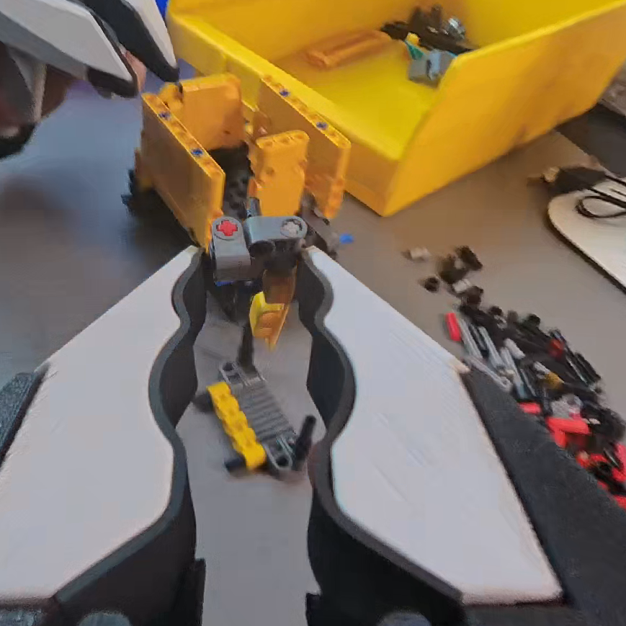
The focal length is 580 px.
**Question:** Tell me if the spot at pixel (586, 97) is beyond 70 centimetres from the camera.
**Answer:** no

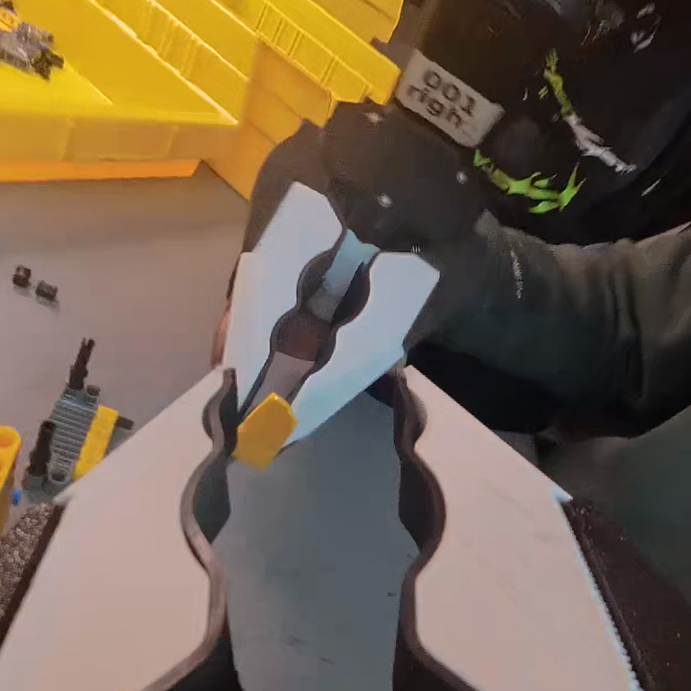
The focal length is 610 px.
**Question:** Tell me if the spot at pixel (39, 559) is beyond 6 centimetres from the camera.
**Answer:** yes

